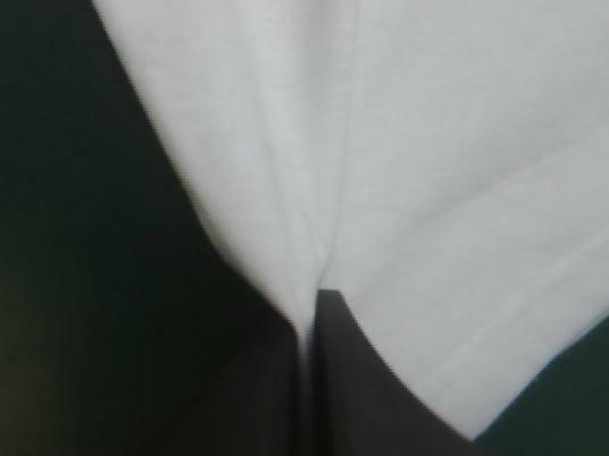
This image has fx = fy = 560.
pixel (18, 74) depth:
16 cm.
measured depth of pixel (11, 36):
16 cm.
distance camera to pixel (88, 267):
17 cm.
